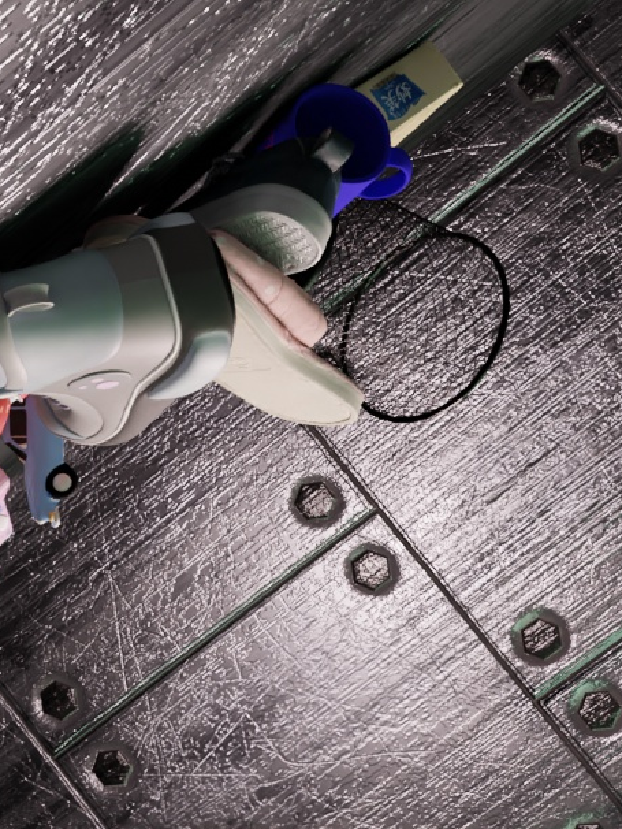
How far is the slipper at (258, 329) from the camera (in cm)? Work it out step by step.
Edges: (89, 232), (355, 419)
True size parallel to the image plane ≈ 21.6 cm
Size in the image = √((355 - 89)² + (419 - 232)²) = 325 px
Focal length ≈ 1250 px
Distance = focal length · true size / size in the image = 1250 · 21.6 / 325 = 83.1 cm
